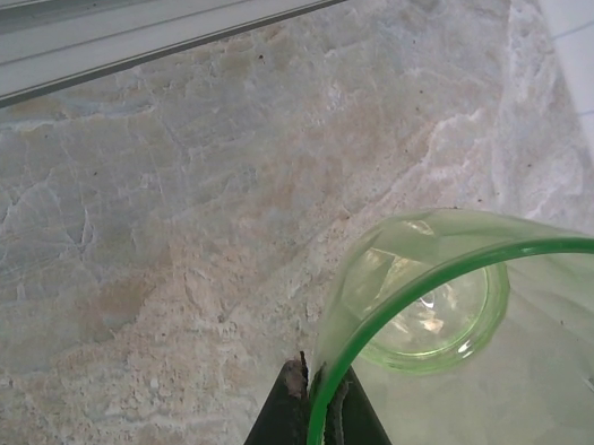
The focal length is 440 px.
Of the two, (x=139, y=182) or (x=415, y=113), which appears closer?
(x=139, y=182)

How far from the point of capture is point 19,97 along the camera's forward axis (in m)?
0.131

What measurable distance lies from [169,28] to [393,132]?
0.113 meters

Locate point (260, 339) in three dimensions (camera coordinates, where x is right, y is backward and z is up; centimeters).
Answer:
(-1.3, -16.5, -4.4)

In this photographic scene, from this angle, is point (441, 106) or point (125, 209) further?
point (441, 106)

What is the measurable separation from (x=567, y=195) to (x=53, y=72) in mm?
332

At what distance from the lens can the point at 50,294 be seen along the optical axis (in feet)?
0.421

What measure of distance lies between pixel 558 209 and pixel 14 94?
326mm

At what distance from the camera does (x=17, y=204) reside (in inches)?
4.98

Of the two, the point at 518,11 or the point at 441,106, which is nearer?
the point at 441,106

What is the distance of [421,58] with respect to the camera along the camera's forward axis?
240 millimetres

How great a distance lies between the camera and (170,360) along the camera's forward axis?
0.476 ft

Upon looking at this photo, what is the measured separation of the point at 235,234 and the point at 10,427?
0.087 metres

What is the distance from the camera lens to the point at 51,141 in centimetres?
13.4

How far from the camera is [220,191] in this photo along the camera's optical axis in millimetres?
163

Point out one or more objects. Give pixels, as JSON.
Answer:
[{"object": "green cup", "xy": [424, 310]}]

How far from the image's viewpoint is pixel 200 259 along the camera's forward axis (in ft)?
0.509

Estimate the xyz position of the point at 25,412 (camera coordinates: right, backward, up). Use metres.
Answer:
(-0.074, -0.121, -0.052)
